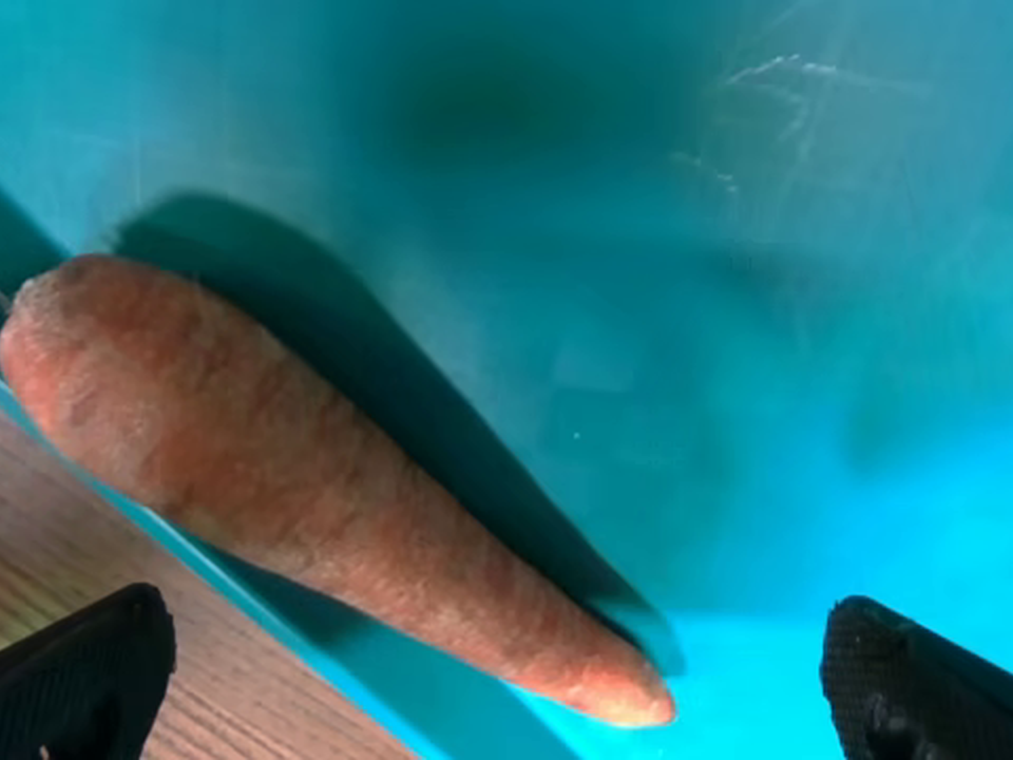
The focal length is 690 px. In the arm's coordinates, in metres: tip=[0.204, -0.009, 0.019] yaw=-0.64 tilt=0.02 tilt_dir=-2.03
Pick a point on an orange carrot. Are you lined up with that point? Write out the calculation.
Orange carrot: pixel (176, 402)
Where the gripper would land: (494, 536)
Offset right in the image: about -0.039 m
Offset up in the image: about 0.033 m
Image right, in the arm's axes = (cos(yaw), sin(yaw)) = (cos(-0.64), sin(-0.64)) = (0.802, -0.597)
Image up, in the arm's axes = (-sin(yaw), cos(yaw)) = (0.597, 0.802)
Move = offset right * image right + offset up * image up = -0.039 * (0.802, -0.597) + 0.033 * (0.597, 0.802) = (-0.012, 0.050) m
New position = tip + move = (0.204, -0.009) + (-0.012, 0.050) = (0.192, 0.041) m
Length of the move = sqrt((-0.012)^2 + 0.050^2) = 0.051 m
Lined up (within 0.02 m)? 0.051 >= 0.02, so no
